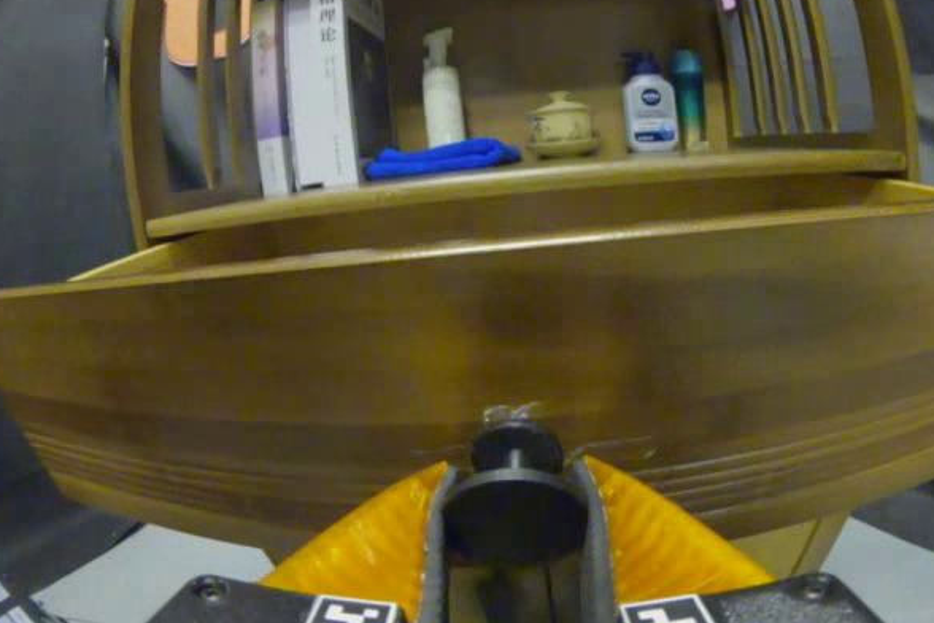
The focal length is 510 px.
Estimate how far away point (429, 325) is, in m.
0.118
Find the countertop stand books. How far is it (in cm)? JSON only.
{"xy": [329, 81], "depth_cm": 43.4}
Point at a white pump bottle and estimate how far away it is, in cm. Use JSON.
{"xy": [442, 89], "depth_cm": 54.8}
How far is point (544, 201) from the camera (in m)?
0.293
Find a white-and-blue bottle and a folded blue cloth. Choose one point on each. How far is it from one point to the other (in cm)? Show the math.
White-and-blue bottle: at (650, 107), depth ≈ 56.2 cm
Folded blue cloth: at (442, 158), depth ≈ 47.5 cm
Offset across the image ≈ 24.4 cm
Depth offset = 56.2 - 47.5 = 8.7 cm
Total distance = √(offset across the image² + depth offset²) = √(24.4² + 8.7²) = 25.9 cm
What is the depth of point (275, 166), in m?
0.458
